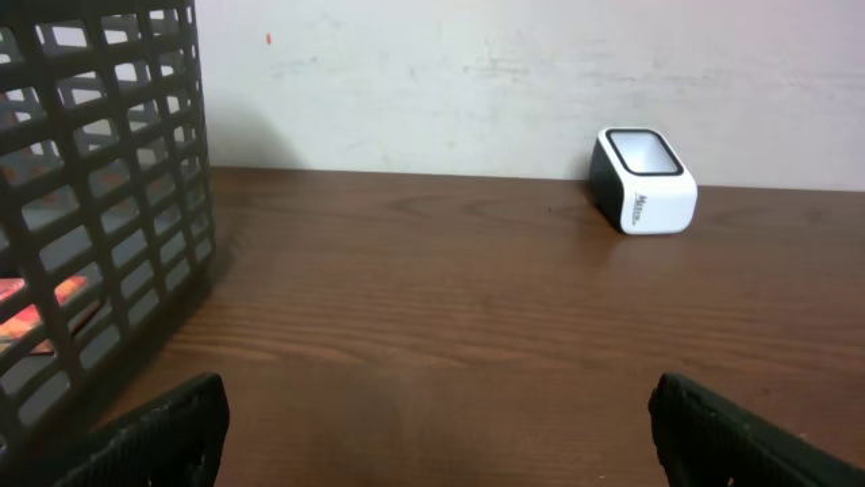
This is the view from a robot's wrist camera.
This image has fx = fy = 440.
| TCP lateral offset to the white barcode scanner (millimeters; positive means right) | 219 |
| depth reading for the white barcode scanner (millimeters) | 466 |
